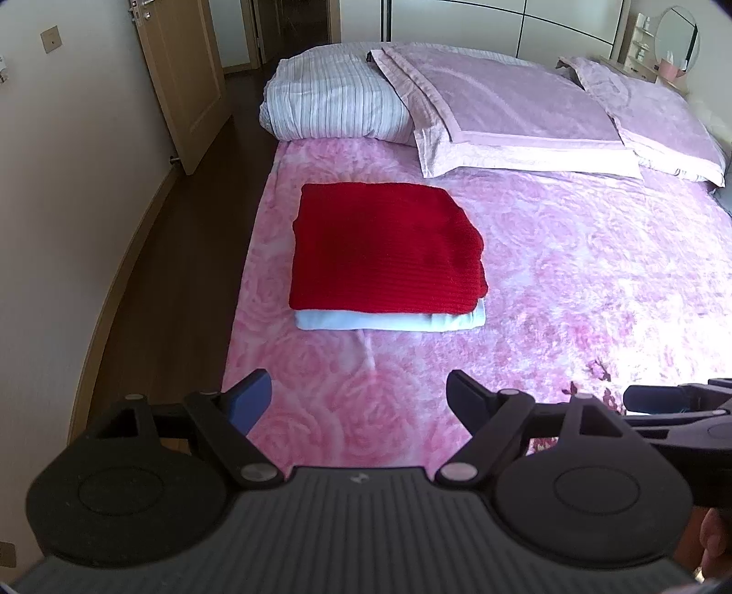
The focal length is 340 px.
From the viewpoint of this photo, the folded white cloth near column 389, row 321 is 46.3 cm away.
Checking the bed near column 595, row 283 against the red sweater near column 384, row 247, the one with less depth is the red sweater.
The depth of the wooden door near column 183, row 78 is 131.4 cm.
The striped pillow near column 334, row 101 is at a depth of 67.9 cm.
